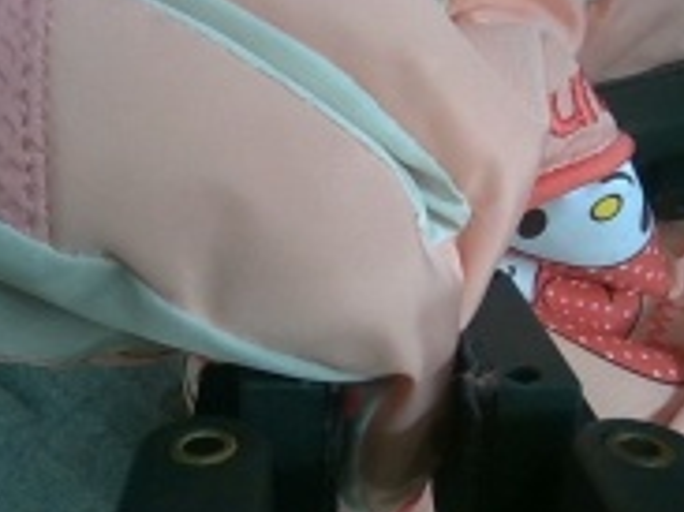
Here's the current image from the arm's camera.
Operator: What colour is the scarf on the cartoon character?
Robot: The scarf is red with white dots.
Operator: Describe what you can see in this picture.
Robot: A black gripper is pinching a piece of peach-pink fabric with pale green trim, and a cartoon character with a polka-dot scarf is printed on the fabric at the right.
Operator: Can you tell how far the surface at x=413, y=121 is from the camera? Report lengths in mm. Digits only.
Robot: 80
Operator: Order the surface at x=405, y=147 and the spot at pixel x=13, y=450 by distance to the camera: which is closest?
Robot: surface at x=405, y=147
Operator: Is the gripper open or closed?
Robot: Mostly closed, pinching some fabric.
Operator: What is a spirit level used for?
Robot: It is used to check whether a surface is perfectly horizontal or vertical.
